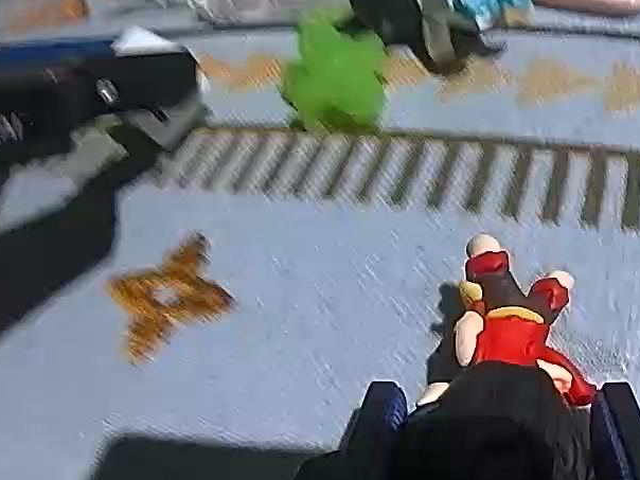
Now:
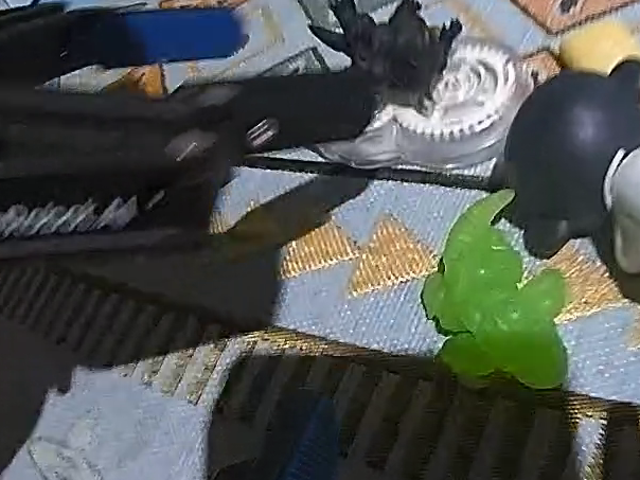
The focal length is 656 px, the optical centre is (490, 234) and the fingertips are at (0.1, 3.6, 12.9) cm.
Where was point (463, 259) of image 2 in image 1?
[308, 44]
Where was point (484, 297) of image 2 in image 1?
[320, 66]
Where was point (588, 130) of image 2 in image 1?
out of view
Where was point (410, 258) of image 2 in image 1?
[272, 69]
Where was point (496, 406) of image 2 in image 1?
[328, 140]
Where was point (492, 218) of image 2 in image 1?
[333, 26]
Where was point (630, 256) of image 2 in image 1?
[437, 45]
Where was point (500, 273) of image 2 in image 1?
[334, 51]
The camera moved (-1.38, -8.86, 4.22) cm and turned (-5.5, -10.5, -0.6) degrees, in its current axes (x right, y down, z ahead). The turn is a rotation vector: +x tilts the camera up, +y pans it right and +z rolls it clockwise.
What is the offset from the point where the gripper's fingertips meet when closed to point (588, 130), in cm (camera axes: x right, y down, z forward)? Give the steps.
Same point in image 1: out of view, so can't triangulate
Depth: about 15.2 cm
Right of the camera = (x - centre x) * depth / focal length = (588 - 490) * 15.2 / 656 = 2.3 cm
Down from the camera = (y - centre y) * depth / focal length = (130 - 234) * 15.2 / 656 = -2.4 cm
From the fingertips = (right, down, depth) - fingertips = (2.3, -2.4, 15.2) - (0.1, 3.6, 12.9) = (2.2, -6.0, 2.3) cm
Between the fingers? no
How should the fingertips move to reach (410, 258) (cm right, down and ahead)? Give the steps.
Same point in image 1: (272, 69)
Lens distortion: significant, but it mostly cancels in the depth
Without the rotation = (272, 69) rotated by (5.5, 10.5, 0.6) degrees = (397, 7)
Disparity in y = 7 - 258 = -251 px
Pixels from centre = 7 - 234 = -227 px
Depth = (focal length * move down - pixels from centre * move ahead) / disparity = (656 * (-8.86) - (-227) * 4.22) / (-251) = (-5812.16 - (-957.94)) / (-251) = -4854.22 / (-251) = 19.3 cm
Right of the camera = (x - centre x) * depth / focal length = (410 - 490) * 19.3 / 656 = -2.4 cm
Down from the camera = (y - centre y) * depth / focal length = (258 - 234) * 19.3 / 656 = 0.7 cm
From the fingertips = (right, down, depth) - fingertips = (-2.4, 0.7, 19.3) - (0.1, 3.6, 12.9) = (-2.5, -2.9, 6.4) cm
Between the fingers? no
